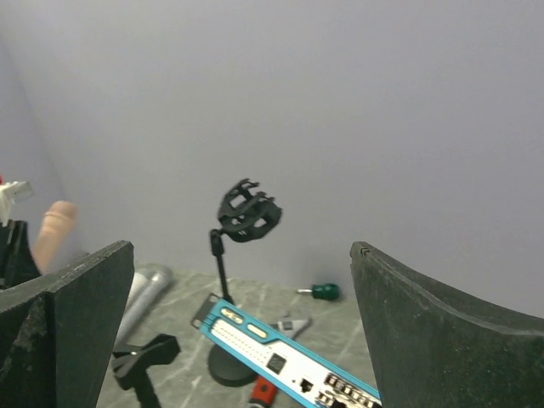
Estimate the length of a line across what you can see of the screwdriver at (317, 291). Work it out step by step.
Real size ≈ 9.6 cm
Edge pixels: (297, 291), (339, 291)
Size in the image = 339 - 297 = 42 px
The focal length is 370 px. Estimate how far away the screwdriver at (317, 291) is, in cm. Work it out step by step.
Depth = focal length · real size / size in the image = 370 · 9.6 / 42 = 84.6 cm
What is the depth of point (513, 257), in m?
0.633
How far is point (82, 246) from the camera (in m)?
1.078
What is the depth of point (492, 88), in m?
0.537
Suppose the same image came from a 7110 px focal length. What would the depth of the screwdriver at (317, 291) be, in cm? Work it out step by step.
Depth = focal length · real size / size in the image = 7110 · 9.6 / 42 = 1625.1 cm
